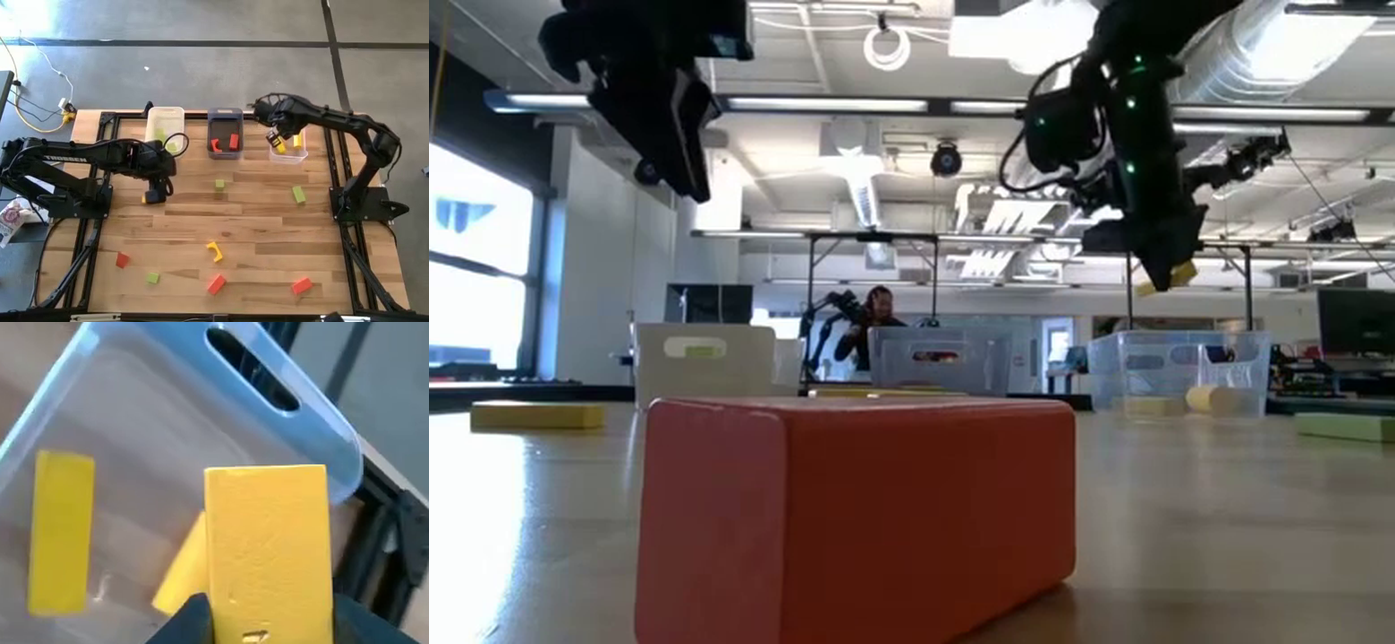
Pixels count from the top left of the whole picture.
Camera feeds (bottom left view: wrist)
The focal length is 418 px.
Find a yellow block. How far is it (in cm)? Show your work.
Position in the image: (268, 579)
Endpoints: (210, 596), (331, 591)
Span in pixels = √((331 − 210)² + (596 − 591)²) = 121 px
Actual span ≈ 2.6 cm
Distance = focal length × actual span / span in pixels = 418 × 2.6 / 121 = 9.0 cm
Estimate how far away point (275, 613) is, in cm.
8.9
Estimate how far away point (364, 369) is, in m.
1.436
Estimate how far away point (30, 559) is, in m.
0.207
